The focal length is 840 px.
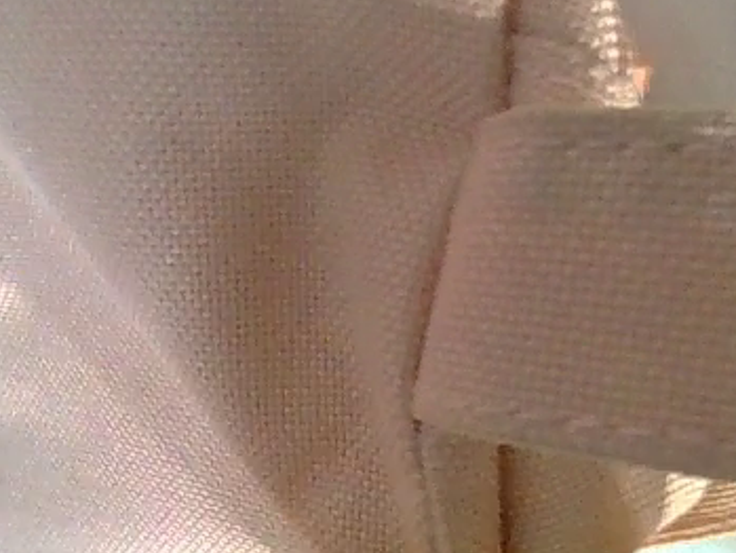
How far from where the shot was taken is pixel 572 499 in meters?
0.083

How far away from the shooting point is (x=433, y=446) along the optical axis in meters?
0.085

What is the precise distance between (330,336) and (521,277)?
0.027 meters

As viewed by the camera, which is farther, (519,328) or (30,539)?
(30,539)

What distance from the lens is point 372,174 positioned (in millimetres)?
89

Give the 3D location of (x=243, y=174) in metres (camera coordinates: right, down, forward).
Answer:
(-0.013, -0.011, 0.094)

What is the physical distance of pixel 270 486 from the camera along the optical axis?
9.9cm

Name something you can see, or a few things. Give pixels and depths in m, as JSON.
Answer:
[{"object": "small flat pale-pink pouch", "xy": [152, 182], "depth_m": 0.097}]

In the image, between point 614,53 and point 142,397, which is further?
point 142,397

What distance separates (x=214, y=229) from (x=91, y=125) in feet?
0.064

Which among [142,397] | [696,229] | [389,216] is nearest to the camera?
[696,229]

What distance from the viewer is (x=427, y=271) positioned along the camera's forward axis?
0.277 ft

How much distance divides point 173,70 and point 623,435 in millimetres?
61

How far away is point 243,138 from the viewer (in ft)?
0.305

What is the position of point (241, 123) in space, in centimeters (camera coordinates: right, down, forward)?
(-1.4, -1.7, 9.3)

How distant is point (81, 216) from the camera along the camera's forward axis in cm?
10.5

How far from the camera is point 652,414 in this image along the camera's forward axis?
68 mm
